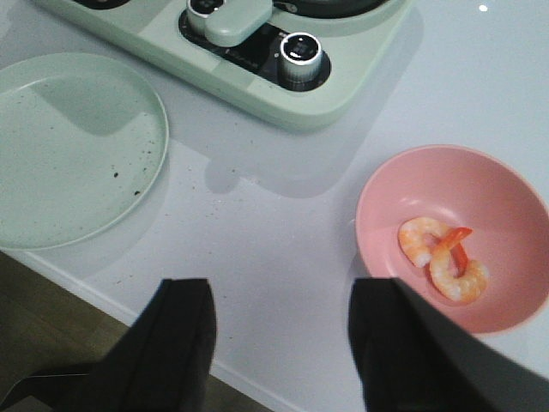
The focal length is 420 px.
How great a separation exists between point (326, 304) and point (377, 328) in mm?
229

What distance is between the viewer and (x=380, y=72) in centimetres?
40.7

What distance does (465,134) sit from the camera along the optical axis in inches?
14.93

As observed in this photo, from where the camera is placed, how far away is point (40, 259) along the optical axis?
1.029ft

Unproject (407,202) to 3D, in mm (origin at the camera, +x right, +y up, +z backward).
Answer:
(101, -4, -330)

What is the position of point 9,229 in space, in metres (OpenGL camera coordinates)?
(-0.203, -0.025, -0.321)

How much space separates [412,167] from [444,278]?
8.4 cm

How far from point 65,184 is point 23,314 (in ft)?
2.834

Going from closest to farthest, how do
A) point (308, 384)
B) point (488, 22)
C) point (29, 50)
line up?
point (308, 384) < point (29, 50) < point (488, 22)

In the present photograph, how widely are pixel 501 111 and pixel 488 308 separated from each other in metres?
0.195

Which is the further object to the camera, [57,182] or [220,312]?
[57,182]

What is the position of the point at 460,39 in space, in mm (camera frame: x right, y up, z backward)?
(184, 158, -427)

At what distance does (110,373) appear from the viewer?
7.5 centimetres

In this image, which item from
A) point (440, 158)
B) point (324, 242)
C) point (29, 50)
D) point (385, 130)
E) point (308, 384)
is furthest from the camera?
point (29, 50)

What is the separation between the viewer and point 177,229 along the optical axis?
331 millimetres

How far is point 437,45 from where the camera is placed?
42.4cm

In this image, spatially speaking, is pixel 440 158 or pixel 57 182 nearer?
pixel 440 158

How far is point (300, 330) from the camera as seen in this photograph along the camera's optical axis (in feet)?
0.995

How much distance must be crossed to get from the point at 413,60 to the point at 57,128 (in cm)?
33.4

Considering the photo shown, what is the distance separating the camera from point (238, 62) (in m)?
0.331

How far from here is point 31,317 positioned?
1019 mm

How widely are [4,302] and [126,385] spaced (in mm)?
1176

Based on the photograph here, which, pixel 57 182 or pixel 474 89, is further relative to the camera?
pixel 474 89
